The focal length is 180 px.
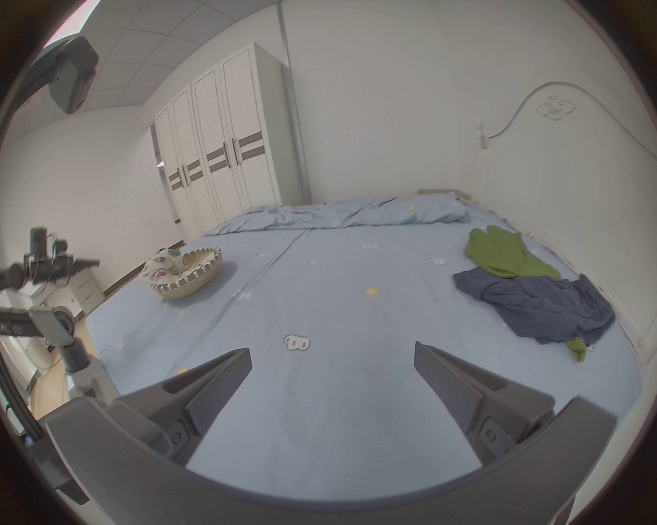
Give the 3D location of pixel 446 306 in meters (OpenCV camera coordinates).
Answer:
(0.241, 0.089, 0.314)

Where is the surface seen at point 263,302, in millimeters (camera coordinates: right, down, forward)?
(-157, 96, 411)

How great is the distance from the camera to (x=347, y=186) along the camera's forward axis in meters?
1.725

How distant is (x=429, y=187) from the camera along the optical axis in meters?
1.520

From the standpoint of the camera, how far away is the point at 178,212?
176.9 centimetres

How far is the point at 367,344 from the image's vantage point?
277 mm

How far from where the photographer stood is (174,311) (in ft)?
1.323

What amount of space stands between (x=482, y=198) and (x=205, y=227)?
2.628m

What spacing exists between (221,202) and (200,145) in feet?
2.069

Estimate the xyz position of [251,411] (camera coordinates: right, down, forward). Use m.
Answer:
(-0.106, 0.206, 0.190)

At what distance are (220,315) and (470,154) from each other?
70.69 inches

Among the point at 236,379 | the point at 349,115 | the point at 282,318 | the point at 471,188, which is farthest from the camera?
the point at 349,115

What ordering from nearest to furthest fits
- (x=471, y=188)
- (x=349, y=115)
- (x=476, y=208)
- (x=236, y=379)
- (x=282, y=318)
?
(x=236, y=379), (x=282, y=318), (x=476, y=208), (x=471, y=188), (x=349, y=115)

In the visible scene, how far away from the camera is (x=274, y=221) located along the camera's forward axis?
37.61 inches

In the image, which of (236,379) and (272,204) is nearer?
(236,379)

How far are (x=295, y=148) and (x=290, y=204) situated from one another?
635 millimetres

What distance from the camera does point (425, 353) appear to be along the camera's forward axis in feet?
0.244

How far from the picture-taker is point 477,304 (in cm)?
29.7

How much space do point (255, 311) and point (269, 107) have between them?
1.612m

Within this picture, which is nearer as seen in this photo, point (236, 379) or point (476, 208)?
point (236, 379)

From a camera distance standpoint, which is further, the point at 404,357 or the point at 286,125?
the point at 286,125

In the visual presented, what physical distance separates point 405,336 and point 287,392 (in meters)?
0.208

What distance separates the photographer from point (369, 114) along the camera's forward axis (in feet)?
4.345
